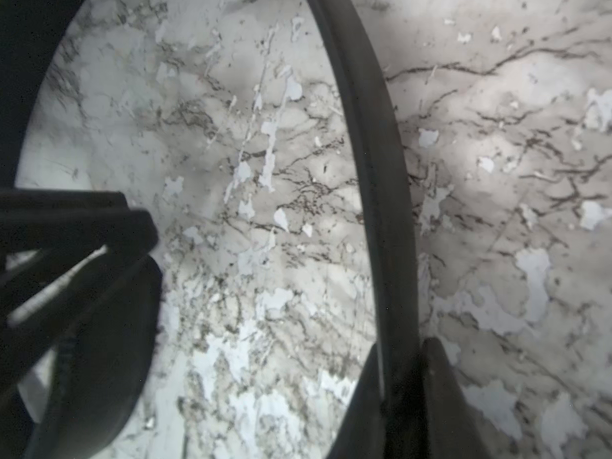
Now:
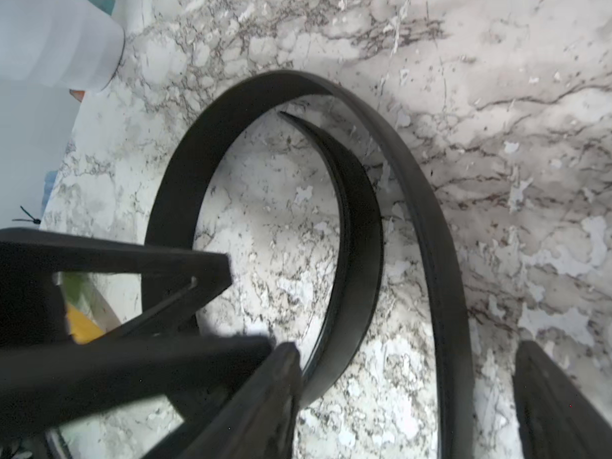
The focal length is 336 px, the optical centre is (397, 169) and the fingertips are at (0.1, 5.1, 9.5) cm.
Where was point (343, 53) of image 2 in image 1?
out of view
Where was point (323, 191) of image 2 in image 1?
[195, 184]
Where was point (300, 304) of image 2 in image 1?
[164, 334]
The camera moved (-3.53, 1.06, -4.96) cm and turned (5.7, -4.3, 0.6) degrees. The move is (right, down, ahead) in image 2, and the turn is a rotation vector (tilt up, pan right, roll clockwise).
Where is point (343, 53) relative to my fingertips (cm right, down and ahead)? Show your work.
In image 1: out of view, so can't triangulate
Estimated depth ≈ 22.6 cm
Right of the camera ≈ -3.6 cm
Down from the camera ≈ -7.3 cm
From the fingertips = (right, down, depth) − fingertips = (-3.6, -7.3, 22.6) − (0.1, 5.1, 9.5) = (-3.7, -12.4, 13.1) cm
Between the fingers? no
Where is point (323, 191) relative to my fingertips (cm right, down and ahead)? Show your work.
In image 1: (195, 184)
Lens distortion: small
Corrected for the turn = (195, 184) rotated by (-5.7, 4.3, -0.6) degrees = (227, 218)
Parallax in x = 227 − 323 = -96 px
Pixels from centre = 227 − 397 = -170 px
Depth = (focal length × move right − pixels from centre × move ahead) / parallax = (336 × (-3.53) − (-170) × (-4.96)) / (-96) = (-1186.08 − 843.2) / (-96) = -2029.28 / (-96) = 21.1 cm
Right of the camera = (x − centre x) × depth / focal length = (323 − 397) × 21.1 / 336 = -4.6 cm
Down from the camera = (y − centre y) × depth / focal length = (191 − 169) × 21.1 / 336 = 1.4 cm
From the fingertips = (right, down, depth) − fingertips = (-4.6, 1.4, 21.1) − (0.1, 5.1, 9.5) = (-4.7, -3.7, 11.6) cm
Between the fingers? no
